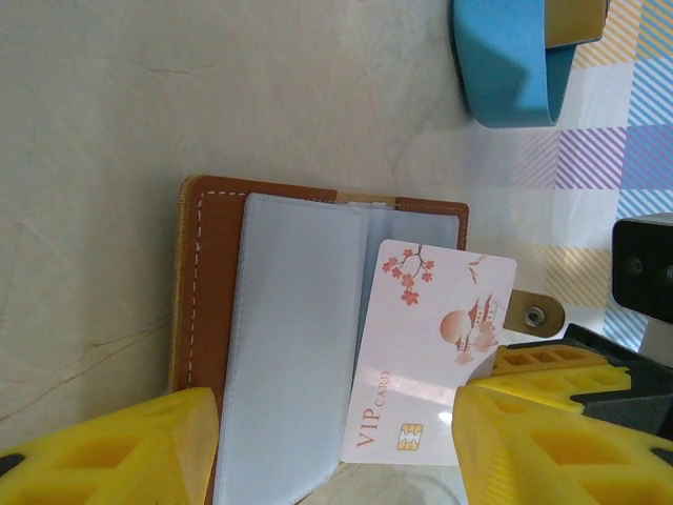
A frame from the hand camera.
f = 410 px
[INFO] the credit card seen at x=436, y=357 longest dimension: 8.6 cm
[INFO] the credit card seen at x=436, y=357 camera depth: 15.2 cm
